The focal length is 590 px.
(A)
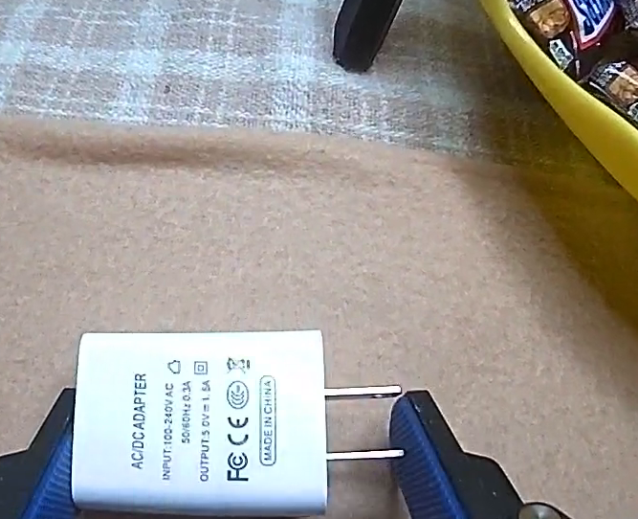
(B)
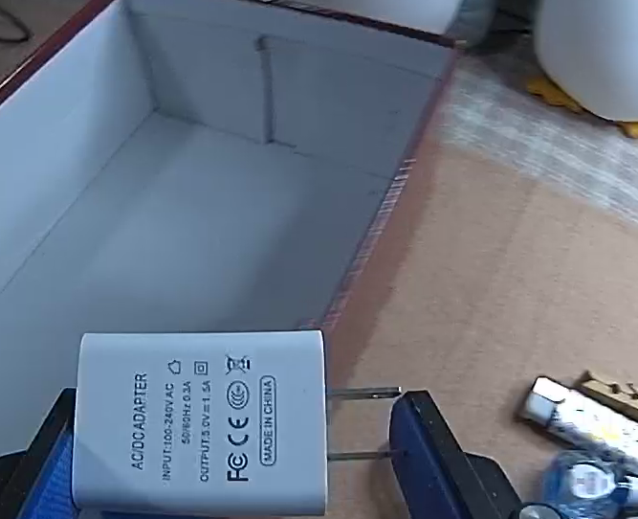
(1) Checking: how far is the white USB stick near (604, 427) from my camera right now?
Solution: I'd estimate 9.6 inches.
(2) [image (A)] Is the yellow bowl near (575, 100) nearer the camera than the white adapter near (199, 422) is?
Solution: No.
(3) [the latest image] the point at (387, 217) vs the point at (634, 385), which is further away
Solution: The point at (634, 385) is more distant.
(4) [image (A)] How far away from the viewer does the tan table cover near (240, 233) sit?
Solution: 6.0 inches.
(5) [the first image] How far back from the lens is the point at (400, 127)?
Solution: Around 6.8 inches.
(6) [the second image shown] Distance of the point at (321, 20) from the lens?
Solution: It's about 10.5 inches away.
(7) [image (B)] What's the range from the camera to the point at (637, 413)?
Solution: Estimated at 9.8 inches.
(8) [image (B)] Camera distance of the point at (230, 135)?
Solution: Roughly 14.1 inches from the viewpoint.
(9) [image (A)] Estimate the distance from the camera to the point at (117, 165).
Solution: Roughly 6.1 inches from the viewpoint.
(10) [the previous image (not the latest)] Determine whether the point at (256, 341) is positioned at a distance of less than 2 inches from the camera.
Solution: No.
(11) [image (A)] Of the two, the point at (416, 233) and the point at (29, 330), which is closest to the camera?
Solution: The point at (29, 330).
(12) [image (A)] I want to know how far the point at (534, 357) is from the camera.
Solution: Maybe 5.8 inches.
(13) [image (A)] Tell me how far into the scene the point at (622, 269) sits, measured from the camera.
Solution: Close to 6.3 inches.
